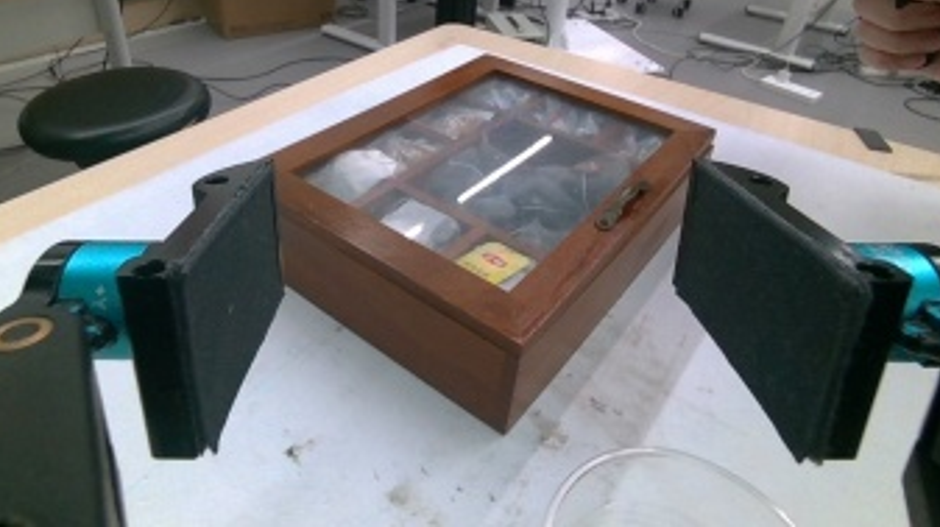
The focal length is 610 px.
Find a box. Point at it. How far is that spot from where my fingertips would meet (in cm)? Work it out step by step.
Where the fingertips would meet: pixel (478, 232), depth ≈ 11.4 cm
Box: pixel (470, 241), depth ≈ 31.6 cm
Forward = object depth - fingertip depth = 31.6 - 11.4 = 20.2 cm
Right of the fingertips ≈ 1.3 cm
Down from the fingertips ≈ 1.8 cm
Straight-line distance = √(forward² + right² + down²) = √(20.2² + 1.3² + 1.8²) = 20.3 cm
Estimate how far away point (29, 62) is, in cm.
223.1
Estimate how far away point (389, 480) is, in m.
0.256
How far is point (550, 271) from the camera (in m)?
0.283
